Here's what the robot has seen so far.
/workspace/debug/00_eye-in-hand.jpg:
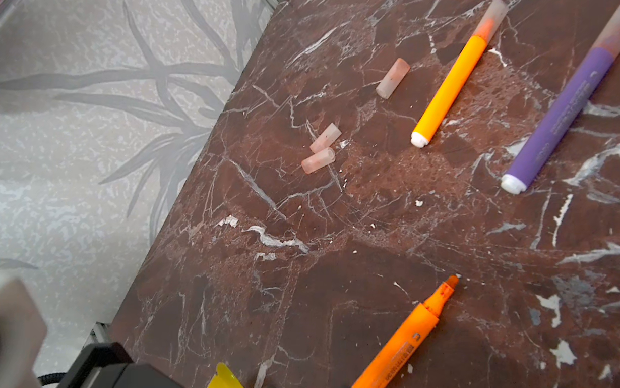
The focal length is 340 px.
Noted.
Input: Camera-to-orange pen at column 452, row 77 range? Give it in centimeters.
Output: 29.2
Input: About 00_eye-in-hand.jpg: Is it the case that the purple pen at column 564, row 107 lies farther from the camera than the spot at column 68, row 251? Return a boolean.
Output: False
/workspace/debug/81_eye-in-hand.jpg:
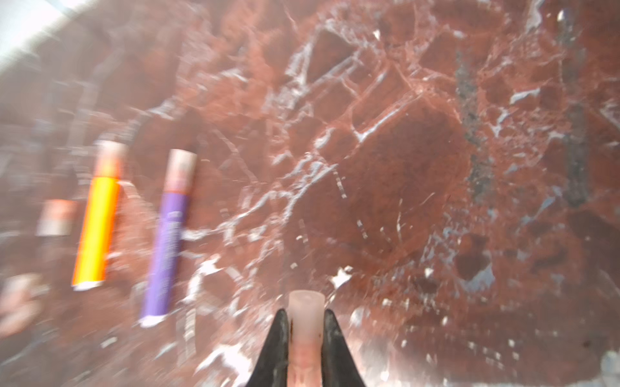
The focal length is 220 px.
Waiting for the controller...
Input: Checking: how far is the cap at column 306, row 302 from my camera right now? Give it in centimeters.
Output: 9.2
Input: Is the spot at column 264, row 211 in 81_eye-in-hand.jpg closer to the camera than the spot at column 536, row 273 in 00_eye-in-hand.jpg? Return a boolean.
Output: True
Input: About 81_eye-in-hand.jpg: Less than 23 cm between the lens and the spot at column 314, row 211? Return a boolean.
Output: True
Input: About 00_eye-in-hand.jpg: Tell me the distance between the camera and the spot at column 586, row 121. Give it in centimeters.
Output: 21.8
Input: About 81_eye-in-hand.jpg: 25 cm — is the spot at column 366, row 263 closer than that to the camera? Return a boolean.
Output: True
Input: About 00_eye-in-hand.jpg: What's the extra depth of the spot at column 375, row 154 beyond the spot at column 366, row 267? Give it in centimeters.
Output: 5.5
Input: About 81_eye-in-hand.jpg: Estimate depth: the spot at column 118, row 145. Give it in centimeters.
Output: 22.7
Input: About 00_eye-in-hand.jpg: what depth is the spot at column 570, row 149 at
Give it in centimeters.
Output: 21.7
